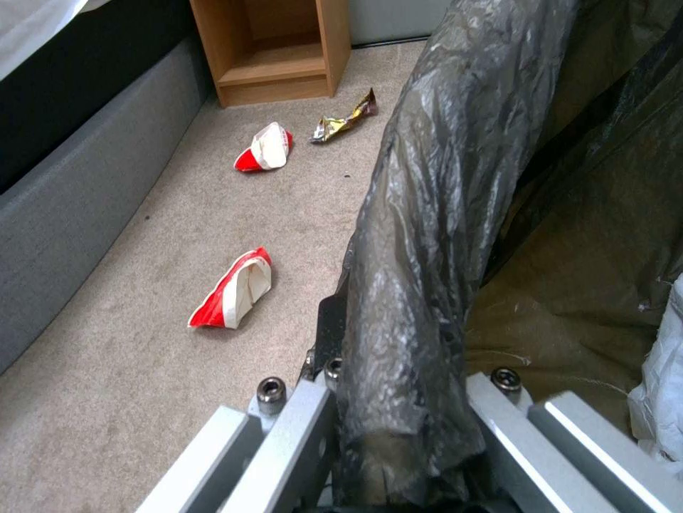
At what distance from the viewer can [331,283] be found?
608 millimetres

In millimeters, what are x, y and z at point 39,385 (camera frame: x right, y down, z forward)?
(-471, 144, 541)

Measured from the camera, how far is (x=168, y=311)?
0.607m

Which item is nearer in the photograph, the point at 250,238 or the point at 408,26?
the point at 250,238

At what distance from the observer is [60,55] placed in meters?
0.597

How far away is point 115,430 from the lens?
1.593ft

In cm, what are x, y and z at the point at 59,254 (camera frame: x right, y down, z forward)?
(-49.0, -0.9, 60.3)

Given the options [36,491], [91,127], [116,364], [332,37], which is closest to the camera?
[36,491]

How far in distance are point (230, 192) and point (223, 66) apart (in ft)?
1.347

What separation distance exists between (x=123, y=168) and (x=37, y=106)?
0.561 ft

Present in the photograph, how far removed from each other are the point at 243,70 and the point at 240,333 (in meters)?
0.737

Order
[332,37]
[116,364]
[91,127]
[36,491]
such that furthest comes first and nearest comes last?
[332,37]
[91,127]
[116,364]
[36,491]

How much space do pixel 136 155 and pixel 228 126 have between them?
0.901ft

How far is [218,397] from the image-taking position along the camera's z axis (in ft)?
1.648

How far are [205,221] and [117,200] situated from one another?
0.179 meters

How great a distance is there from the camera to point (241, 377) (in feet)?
1.698

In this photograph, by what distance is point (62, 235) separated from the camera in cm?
60.6

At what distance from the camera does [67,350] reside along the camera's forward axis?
575 millimetres

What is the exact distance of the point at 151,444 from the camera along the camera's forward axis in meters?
0.470

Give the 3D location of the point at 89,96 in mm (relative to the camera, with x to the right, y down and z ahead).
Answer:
(-480, -236, 660)

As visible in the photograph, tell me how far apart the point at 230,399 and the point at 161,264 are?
30.0 centimetres

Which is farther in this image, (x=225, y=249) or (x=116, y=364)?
(x=225, y=249)
